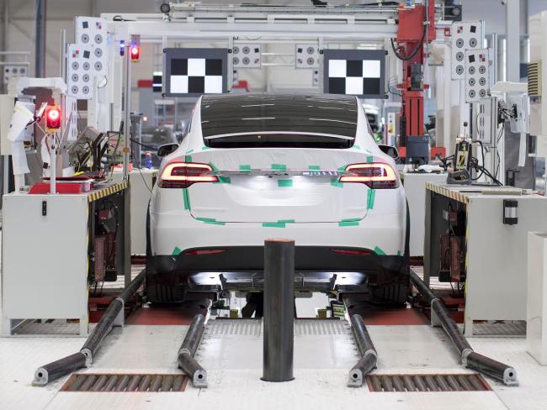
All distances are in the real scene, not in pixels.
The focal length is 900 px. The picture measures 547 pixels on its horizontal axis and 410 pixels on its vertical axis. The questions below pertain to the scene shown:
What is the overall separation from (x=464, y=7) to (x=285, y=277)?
2887 cm

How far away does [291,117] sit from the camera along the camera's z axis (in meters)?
6.30

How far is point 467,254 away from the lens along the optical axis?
5.86m

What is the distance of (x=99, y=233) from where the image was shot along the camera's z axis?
7113 millimetres

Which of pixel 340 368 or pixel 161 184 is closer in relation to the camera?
pixel 340 368

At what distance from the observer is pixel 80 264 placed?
5.78 meters

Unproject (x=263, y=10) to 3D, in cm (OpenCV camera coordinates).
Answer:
(-13, -265, 1226)

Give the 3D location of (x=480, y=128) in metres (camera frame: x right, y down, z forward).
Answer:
(2.22, -0.82, 9.62)

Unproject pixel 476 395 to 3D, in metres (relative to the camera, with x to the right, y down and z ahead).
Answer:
(1.01, 0.95, 4.49)

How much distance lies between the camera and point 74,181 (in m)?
6.16

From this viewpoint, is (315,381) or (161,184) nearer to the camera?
(315,381)

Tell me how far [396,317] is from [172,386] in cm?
229

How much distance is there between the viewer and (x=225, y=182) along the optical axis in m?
5.81

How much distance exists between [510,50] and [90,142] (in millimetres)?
13095

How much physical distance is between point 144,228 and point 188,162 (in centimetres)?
368

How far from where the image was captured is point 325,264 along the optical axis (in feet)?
19.0

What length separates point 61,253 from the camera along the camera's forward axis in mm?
5781

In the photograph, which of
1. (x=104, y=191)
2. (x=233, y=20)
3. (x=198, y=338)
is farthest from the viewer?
(x=233, y=20)

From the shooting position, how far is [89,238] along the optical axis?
6863 mm

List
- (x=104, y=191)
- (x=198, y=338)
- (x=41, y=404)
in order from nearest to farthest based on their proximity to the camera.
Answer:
(x=41, y=404)
(x=198, y=338)
(x=104, y=191)

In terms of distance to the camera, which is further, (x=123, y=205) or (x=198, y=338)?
(x=123, y=205)

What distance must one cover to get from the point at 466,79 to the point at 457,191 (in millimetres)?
6409

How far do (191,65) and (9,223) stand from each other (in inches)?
323
